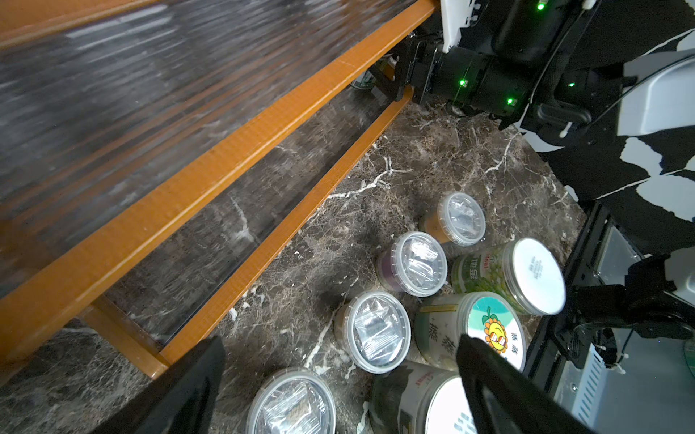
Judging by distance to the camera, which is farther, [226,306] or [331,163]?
[331,163]

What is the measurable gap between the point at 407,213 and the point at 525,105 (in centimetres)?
18.8

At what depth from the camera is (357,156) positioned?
345 millimetres

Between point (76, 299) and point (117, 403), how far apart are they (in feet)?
0.568

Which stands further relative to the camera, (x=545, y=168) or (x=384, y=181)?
(x=545, y=168)

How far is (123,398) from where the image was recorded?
20.4cm

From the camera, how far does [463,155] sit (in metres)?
0.472

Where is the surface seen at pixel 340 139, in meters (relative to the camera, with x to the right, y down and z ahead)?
(-0.002, -0.103, 0.375)

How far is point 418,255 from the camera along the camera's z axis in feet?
0.942

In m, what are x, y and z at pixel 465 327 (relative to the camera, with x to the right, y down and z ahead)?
(0.126, 0.111, 0.247)

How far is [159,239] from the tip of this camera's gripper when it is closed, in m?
0.100

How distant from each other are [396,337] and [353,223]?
0.145 m

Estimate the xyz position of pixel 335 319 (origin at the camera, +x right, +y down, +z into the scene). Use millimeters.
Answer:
(-7, 118, 283)

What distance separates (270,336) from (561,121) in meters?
0.371

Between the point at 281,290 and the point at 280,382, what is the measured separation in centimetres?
9.7

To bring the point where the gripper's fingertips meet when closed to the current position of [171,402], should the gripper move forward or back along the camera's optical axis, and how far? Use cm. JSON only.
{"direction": "back", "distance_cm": 2.7}

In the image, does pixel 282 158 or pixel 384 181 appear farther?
pixel 384 181

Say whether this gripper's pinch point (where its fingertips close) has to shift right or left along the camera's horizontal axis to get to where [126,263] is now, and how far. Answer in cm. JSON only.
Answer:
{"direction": "left", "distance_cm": 9.7}

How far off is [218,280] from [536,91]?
15.49 inches

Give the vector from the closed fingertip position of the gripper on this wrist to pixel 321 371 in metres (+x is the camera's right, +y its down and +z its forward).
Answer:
(-0.022, 0.113, 0.168)

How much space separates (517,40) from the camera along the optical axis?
0.250 meters

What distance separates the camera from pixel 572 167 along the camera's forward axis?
1.986 ft

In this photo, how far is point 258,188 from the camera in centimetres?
30.5

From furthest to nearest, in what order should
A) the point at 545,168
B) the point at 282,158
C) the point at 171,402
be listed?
1. the point at 545,168
2. the point at 282,158
3. the point at 171,402

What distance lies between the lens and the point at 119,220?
0.372 feet

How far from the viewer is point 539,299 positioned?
278mm

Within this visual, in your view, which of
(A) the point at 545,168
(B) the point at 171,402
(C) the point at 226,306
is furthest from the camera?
(A) the point at 545,168
